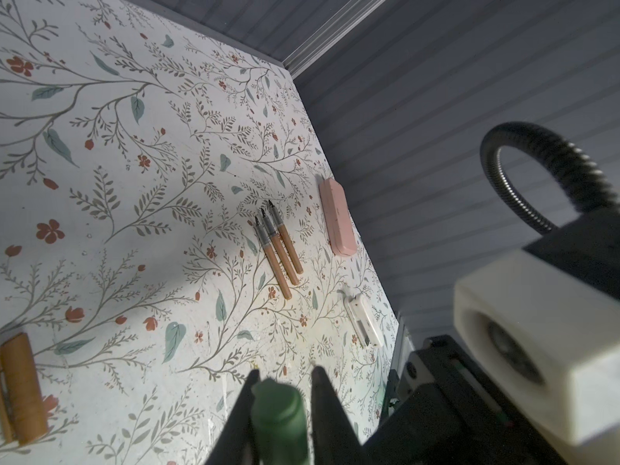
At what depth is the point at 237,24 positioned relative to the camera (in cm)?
49.0

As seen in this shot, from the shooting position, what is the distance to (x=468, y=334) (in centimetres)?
7.3

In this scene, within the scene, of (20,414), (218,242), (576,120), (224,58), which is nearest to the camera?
(20,414)

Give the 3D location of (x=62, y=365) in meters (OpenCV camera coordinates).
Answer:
(-0.166, 0.083, 0.158)

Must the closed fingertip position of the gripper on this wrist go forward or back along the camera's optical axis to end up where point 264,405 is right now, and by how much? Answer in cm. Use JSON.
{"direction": "back", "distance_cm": 2.6}

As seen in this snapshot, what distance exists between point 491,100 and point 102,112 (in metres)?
0.695

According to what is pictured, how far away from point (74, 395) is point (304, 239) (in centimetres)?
35.7

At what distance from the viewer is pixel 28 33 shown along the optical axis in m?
0.197

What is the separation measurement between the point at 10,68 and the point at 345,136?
25.21 inches

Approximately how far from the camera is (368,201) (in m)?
0.744

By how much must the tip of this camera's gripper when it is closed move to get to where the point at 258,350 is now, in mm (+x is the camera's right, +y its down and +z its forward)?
(-53, 80, 209)

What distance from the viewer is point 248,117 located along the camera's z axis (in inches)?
17.32

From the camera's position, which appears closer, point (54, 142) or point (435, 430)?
point (435, 430)

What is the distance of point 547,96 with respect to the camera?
1.826 feet

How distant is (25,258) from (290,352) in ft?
0.937

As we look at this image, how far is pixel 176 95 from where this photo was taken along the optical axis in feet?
1.040

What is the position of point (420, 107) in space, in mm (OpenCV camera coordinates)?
(253, -273, 638)

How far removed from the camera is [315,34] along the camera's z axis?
0.650 meters

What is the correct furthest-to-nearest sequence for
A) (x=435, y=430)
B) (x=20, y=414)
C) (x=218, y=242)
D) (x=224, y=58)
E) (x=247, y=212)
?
1. (x=224, y=58)
2. (x=247, y=212)
3. (x=218, y=242)
4. (x=20, y=414)
5. (x=435, y=430)

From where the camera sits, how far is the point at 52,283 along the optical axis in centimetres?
16.5

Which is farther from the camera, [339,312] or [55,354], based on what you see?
[339,312]

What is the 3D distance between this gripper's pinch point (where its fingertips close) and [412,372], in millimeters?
71

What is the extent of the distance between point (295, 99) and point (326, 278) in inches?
16.45

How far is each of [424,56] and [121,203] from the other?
667 mm

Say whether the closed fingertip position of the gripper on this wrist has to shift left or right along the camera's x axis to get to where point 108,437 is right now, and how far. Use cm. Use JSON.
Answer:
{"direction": "left", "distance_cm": 13.1}

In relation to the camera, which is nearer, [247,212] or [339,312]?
[247,212]

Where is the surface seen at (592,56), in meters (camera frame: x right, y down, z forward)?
(0.502, -0.297, 0.521)
